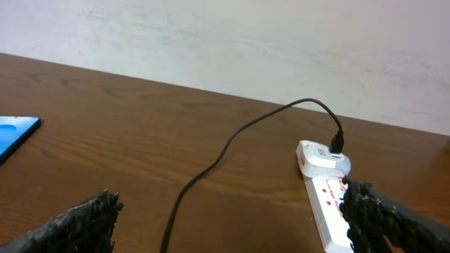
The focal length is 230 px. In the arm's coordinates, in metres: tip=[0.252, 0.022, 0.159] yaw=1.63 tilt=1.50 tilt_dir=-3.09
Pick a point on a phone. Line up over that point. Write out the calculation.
Phone: pixel (17, 126)
Going straight down, the gripper lands: below the image
Offset right in the image: about -0.315 m
Offset up in the image: about 0.250 m
Image right, in the arm's axes = (cos(yaw), sin(yaw)) = (cos(1.63), sin(1.63)) = (-0.059, 0.998)
Image up, in the arm's axes = (-sin(yaw), cos(yaw)) = (-0.998, -0.059)
Move = offset right * image right + offset up * image up = -0.315 * (-0.059, 0.998) + 0.250 * (-0.998, -0.059) = (-0.231, -0.329) m
Target = tip + move = (0.252, 0.022) + (-0.231, -0.329) = (0.021, -0.307) m
Length of the move = sqrt((-0.231)^2 + (-0.329)^2) = 0.402 m
Already lined up (within 0.02 m)? 0.402 >= 0.02, so no
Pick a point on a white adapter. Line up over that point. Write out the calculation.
White adapter: pixel (324, 165)
Going straight down, the gripper lands: below the image
Offset right in the image: about 0.160 m
Offset up in the image: about 0.191 m
Image right, in the arm's axes = (cos(yaw), sin(yaw)) = (cos(1.63), sin(1.63)) = (-0.059, 0.998)
Image up, in the arm's axes = (-sin(yaw), cos(yaw)) = (-0.998, -0.059)
Move = offset right * image right + offset up * image up = 0.160 * (-0.059, 0.998) + 0.191 * (-0.998, -0.059) = (-0.200, 0.148) m
Target = tip + move = (0.252, 0.022) + (-0.200, 0.148) = (0.052, 0.170) m
Length of the move = sqrt((-0.200)^2 + 0.148^2) = 0.249 m
Already lined up (within 0.02 m)? 0.249 >= 0.02, so no
